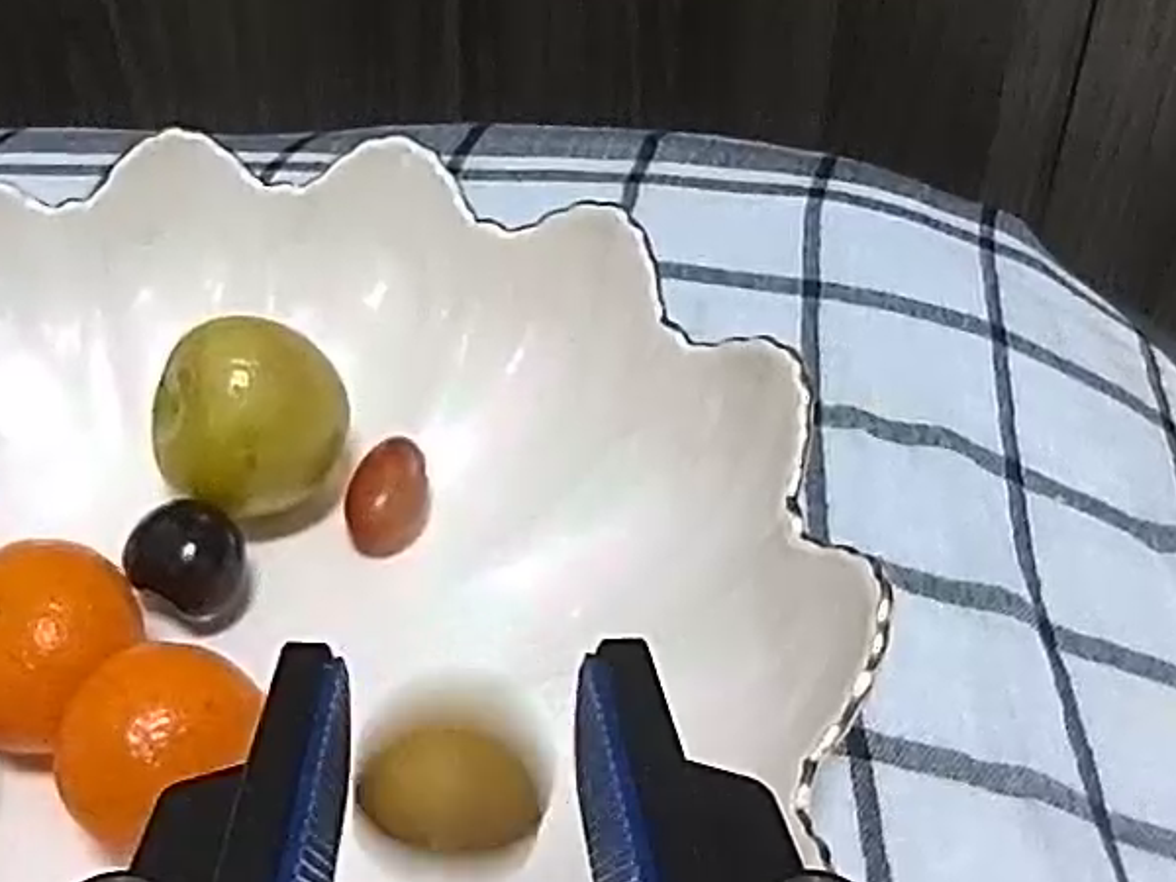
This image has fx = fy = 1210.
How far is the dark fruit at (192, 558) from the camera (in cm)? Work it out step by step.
Real size ≈ 2.8 cm
Opposite edges: (139, 524), (244, 593)
Apparent size = √((244 - 139)² + (593 - 524)²) = 126 px
Depth = focal length × real size / apparent size = 1210 × 2.8 / 126 = 26.9 cm
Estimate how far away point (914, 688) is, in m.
0.254
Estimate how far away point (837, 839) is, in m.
0.228
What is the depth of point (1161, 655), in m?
0.251
